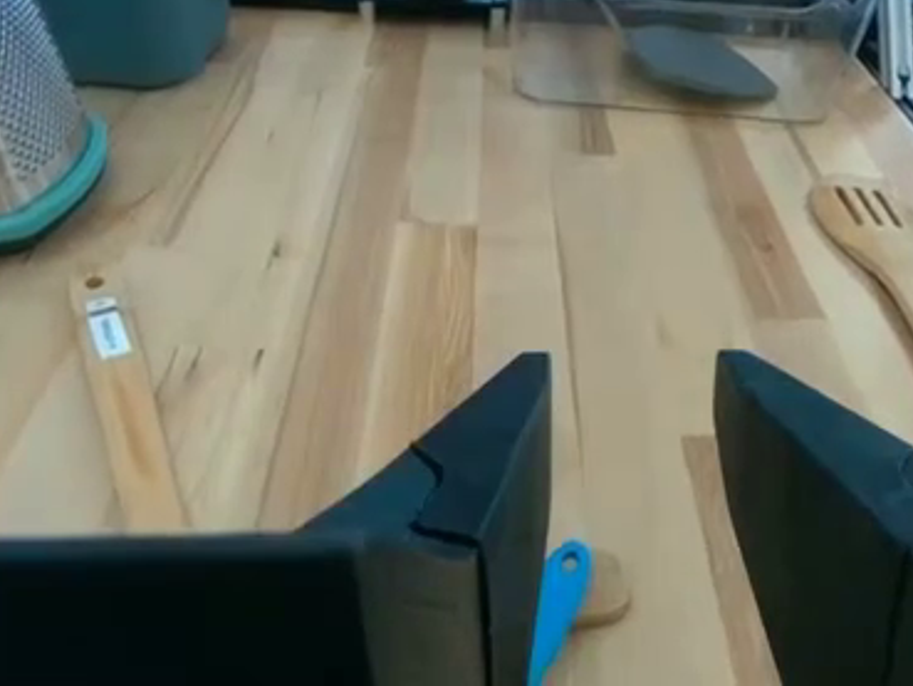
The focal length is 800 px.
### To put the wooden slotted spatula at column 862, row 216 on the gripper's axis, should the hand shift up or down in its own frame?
Down

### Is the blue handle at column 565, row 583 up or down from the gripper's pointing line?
Down

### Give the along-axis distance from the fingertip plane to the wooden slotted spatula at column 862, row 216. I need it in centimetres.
~35 cm

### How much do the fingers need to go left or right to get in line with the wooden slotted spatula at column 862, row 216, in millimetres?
Right 162 mm

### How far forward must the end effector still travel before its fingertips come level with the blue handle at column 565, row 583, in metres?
~0.11 m

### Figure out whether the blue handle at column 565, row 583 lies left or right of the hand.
Left

